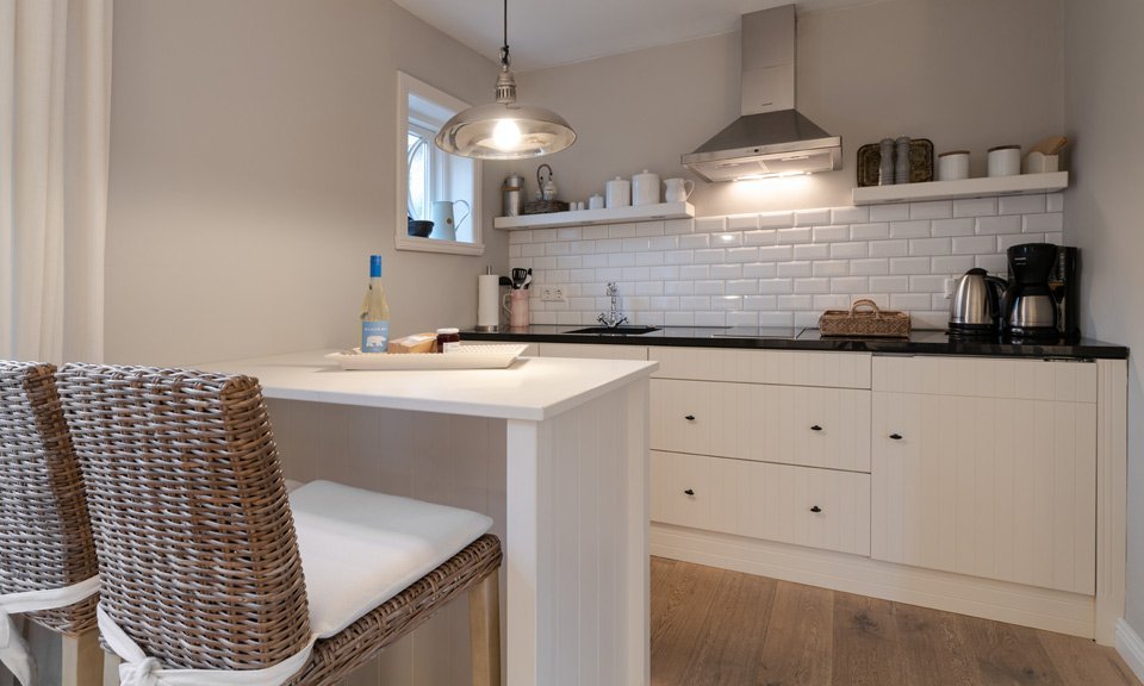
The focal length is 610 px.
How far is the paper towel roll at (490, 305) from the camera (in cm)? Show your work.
Edges: (488, 273), (488, 329)
Physical size ≈ 30.6 cm
Size in the image = 329 − 273 = 56 px
Depth = focal length × physical size / size in the image = 610 × 30.6 / 56 = 333.3 cm
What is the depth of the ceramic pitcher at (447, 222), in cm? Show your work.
Edges: (450, 200), (450, 240)
Physical size ≈ 21.0 cm
Size in the image = 240 − 200 = 40 px
Depth = focal length × physical size / size in the image = 610 × 21.0 / 40 = 320.2 cm
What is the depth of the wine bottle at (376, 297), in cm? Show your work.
Edges: (375, 254), (374, 353)
Physical size ≈ 28.3 cm
Size in the image = √((375 − 374)² + (353 − 254)²) = 99 px
Depth = focal length × physical size / size in the image = 610 × 28.3 / 99 = 174.4 cm
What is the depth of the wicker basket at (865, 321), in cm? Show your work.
Edges: (819, 317), (911, 320)
Physical size ≈ 36.8 cm
Size in the image = √((911 − 819)² + (320 − 317)²) = 92 px
Depth = focal length × physical size / size in the image = 610 × 36.8 / 92 = 244.0 cm
